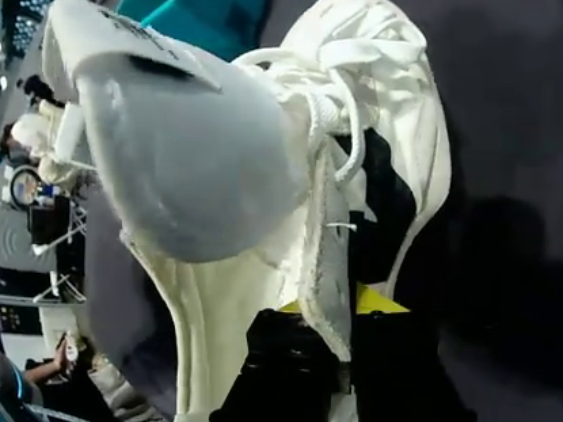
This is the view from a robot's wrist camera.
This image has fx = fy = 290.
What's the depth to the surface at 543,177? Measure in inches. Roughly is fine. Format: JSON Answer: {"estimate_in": 6}
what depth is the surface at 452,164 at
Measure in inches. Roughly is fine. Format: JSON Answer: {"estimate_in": 8}
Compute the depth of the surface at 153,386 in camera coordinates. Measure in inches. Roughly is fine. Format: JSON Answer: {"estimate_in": 18}
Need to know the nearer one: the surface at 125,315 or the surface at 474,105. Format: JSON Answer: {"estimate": "surface at 474,105"}
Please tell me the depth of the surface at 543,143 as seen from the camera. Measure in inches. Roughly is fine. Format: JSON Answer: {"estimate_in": 6}
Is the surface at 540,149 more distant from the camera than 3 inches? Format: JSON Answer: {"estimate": true}
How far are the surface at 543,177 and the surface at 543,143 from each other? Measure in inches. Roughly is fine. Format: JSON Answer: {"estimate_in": 1}
